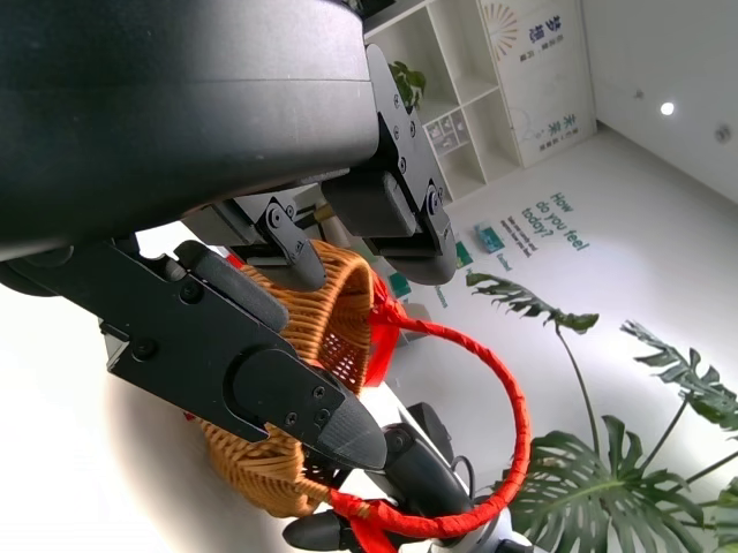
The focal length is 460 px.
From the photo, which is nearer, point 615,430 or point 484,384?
point 615,430

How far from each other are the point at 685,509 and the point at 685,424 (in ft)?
3.379

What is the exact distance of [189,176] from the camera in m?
0.063

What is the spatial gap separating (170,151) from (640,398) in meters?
2.872

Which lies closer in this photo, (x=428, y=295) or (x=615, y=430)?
(x=615, y=430)

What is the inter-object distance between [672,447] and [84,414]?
2.636 metres

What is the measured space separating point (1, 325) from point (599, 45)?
3967 millimetres

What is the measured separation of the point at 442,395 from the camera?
296.4cm

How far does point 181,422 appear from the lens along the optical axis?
0.312 metres

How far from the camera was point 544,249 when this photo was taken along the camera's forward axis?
332.5 centimetres

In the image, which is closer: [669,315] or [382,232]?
[382,232]

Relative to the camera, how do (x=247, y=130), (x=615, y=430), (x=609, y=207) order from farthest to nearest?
(x=609, y=207) > (x=615, y=430) > (x=247, y=130)

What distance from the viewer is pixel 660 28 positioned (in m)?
2.699

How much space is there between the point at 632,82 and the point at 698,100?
0.572 meters

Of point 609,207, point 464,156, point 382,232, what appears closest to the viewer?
point 382,232

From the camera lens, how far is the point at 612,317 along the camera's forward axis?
277.9 centimetres

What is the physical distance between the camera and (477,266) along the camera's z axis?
350.6 cm

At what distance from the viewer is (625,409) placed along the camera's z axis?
2439mm

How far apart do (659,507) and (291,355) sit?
1698 mm

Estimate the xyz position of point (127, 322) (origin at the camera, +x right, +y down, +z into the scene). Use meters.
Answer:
(-0.045, 0.008, 0.083)

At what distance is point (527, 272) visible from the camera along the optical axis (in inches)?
128.73

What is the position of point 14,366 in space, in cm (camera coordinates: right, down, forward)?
(-17.7, 4.4, 22.2)

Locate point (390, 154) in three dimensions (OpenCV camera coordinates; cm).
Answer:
(0.4, -3.3, 12.3)
